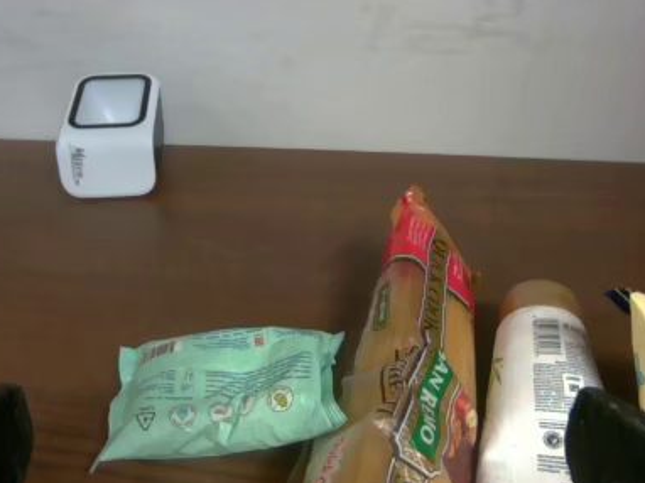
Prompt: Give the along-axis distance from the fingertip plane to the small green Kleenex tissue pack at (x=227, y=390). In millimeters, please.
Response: 143 millimetres

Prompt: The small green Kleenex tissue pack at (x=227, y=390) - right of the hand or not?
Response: no

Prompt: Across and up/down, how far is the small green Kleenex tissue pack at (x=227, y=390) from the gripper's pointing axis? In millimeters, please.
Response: left 36 millimetres, down 126 millimetres

